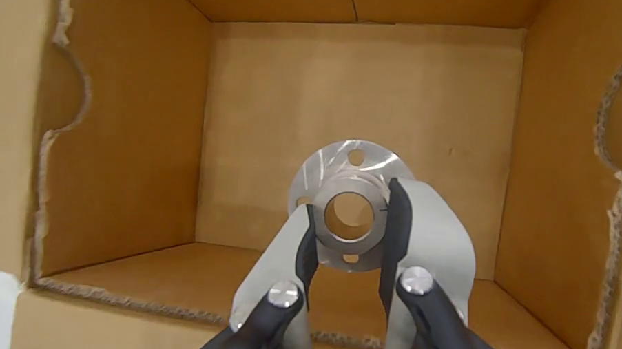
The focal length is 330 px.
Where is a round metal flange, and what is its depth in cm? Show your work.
Position in the image: (361, 168)
Opposite edges: (321, 263), (366, 141)
Size in pixels = √((366 − 321)² + (263 − 141)²) = 130 px
Physical size ≈ 5.3 cm
Distance from the camera = focal length × physical size ÷ size in pixels = 330 × 5.3 ÷ 130 = 13.5 cm
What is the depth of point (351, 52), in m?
0.295
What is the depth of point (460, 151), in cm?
28.6
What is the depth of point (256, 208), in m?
0.319
